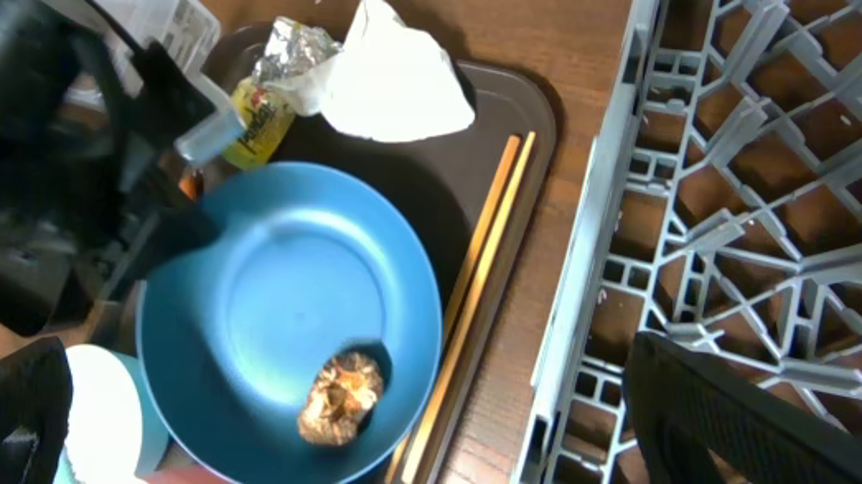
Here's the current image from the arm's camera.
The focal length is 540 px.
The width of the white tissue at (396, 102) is 9.8 cm.
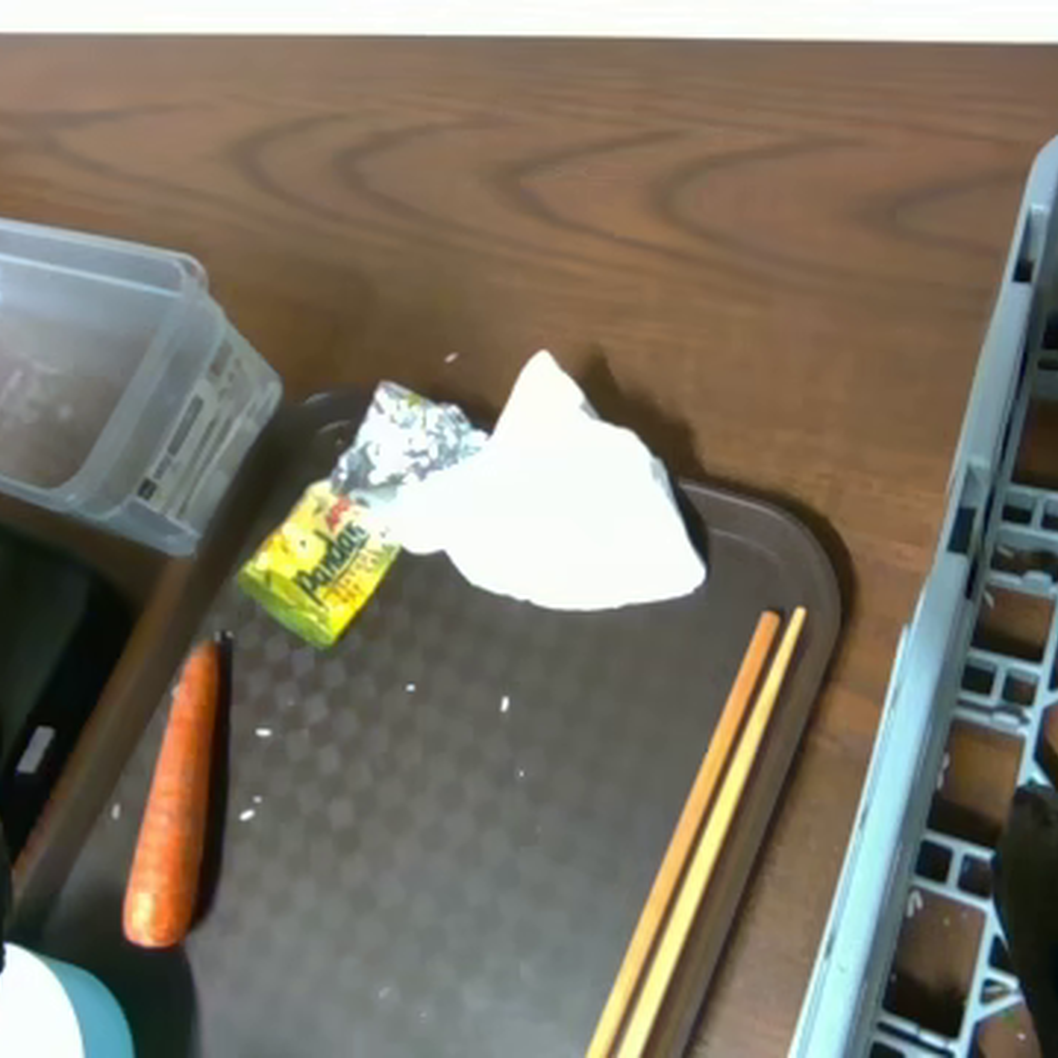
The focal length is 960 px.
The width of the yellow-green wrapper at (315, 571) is 6.4 cm.
